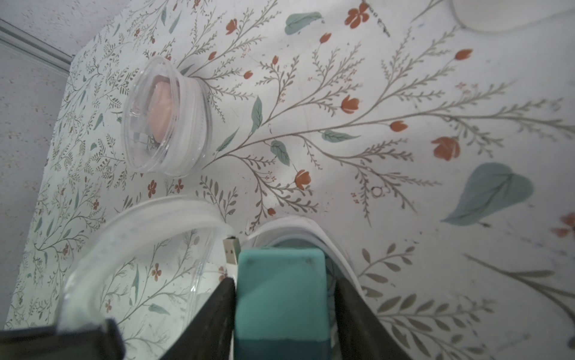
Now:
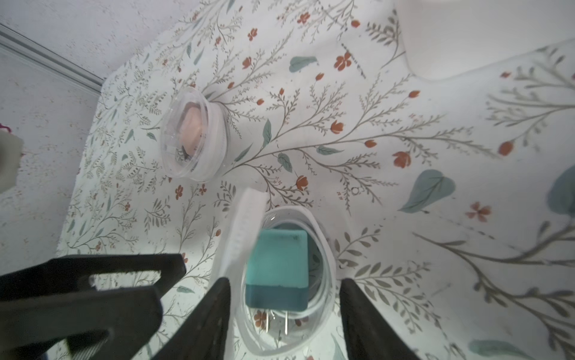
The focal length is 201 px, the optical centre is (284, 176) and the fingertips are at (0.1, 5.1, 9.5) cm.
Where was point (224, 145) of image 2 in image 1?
[204, 131]
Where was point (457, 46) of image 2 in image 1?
out of view
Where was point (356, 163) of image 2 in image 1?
[378, 153]
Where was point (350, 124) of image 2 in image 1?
[368, 100]
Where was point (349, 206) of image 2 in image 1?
[369, 212]
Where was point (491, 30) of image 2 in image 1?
out of view
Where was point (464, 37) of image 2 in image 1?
out of view
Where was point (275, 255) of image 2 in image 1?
[280, 289]
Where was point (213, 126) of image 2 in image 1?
[188, 106]
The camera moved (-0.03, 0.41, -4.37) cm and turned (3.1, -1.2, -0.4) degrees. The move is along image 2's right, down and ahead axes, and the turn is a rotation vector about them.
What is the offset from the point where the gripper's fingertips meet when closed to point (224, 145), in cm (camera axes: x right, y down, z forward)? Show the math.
Same point in image 1: (204, 131)
Lens distortion: small
Corrected for the turn = (204, 131) rotated by (-3.1, 1.2, 0.4) degrees = (210, 142)
Parallax in x = 210 - 224 = -14 px
Pixels from centre = 210 - 284 = -74 px
Depth = (focal length · move right - pixels from centre · move ahead) / parallax = (201 · (-0.03) - (-74) · (-4.37)) / (-14) = (-6.03 - 323.38) / (-14) = -329.41 / (-14) = 23.5 cm
Right of the camera ≈ -7.0 cm
Down from the camera ≈ -3.4 cm
Offset = (right, down, depth) - fingertips = (-7.0, -3.4, 23.5) - (0.1, 5.1, 9.5) = (-7.1, -8.5, 14.0) cm
Between the fingers? no
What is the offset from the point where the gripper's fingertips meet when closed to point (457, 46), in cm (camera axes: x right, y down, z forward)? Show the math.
Same point in image 1: out of view, so can't triangulate
Estimated depth ≈ 13.6 cm
Right of the camera ≈ 11.7 cm
Down from the camera ≈ -8.3 cm
Offset = (right, down, depth) - fingertips = (11.7, -8.3, 13.6) - (0.1, 5.1, 9.5) = (11.6, -13.4, 4.1) cm
Between the fingers? no
